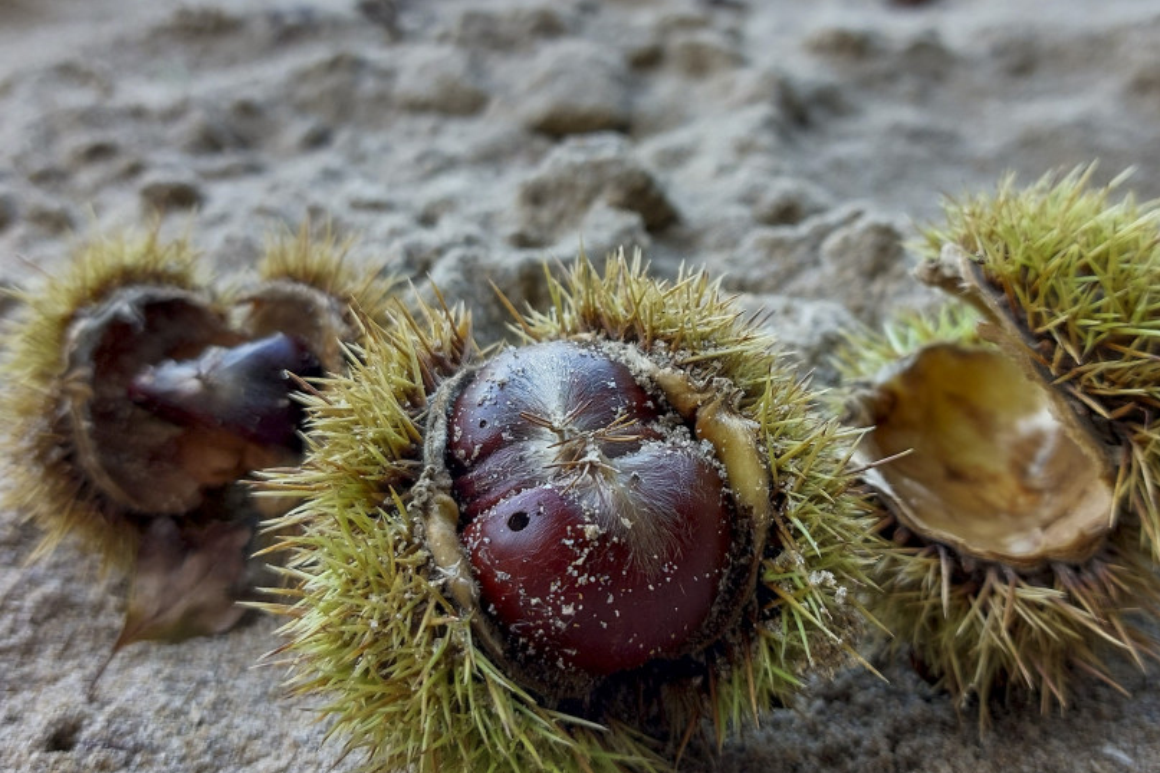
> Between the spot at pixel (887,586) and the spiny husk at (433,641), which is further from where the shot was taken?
spot at pixel (887,586)
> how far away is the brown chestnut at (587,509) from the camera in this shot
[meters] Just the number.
0.20
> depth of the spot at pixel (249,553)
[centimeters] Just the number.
27
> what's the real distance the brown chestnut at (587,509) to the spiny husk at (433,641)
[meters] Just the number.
0.02
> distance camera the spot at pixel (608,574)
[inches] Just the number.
8
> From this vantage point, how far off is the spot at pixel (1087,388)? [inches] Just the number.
9
